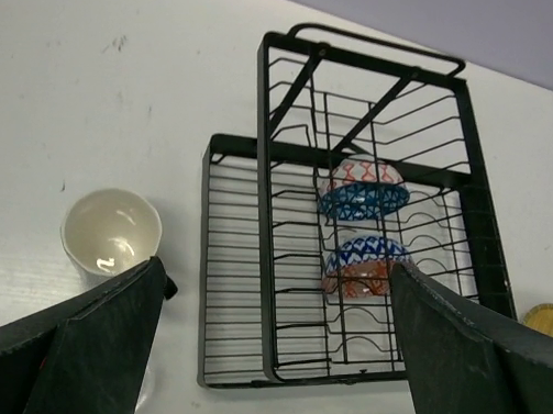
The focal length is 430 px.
Along the viewing direction, how far away is point 489,161? Tell me briefly.
Answer: From the lens, point 489,161 is about 29.4 inches away.
How big is the depth gap between point 227,112 and point 23,387? Answer in a sentence.
Answer: The additional distance from the camera to point 227,112, beyond point 23,387, is 20.7 inches.
More than 60 inches between the camera and point 369,85? True or false?
Answer: False
In three-dimensional space, how far apart are point 454,230 and point 369,85? Tell me briefly.
Answer: The Euclidean distance from point 454,230 to point 369,85 measures 10.8 inches.
Tell me the distance from the camera to point 287,373. Answer in a sentence.
Answer: Relative to the camera, point 287,373 sits at a depth of 19.3 inches.
Point 454,230 — depth? Tell me briefly.
Answer: Judging by eye, point 454,230 is 25.3 inches from the camera.
Find out if point 449,68 is farther than 22 inches from the camera
True or false?
Answer: True
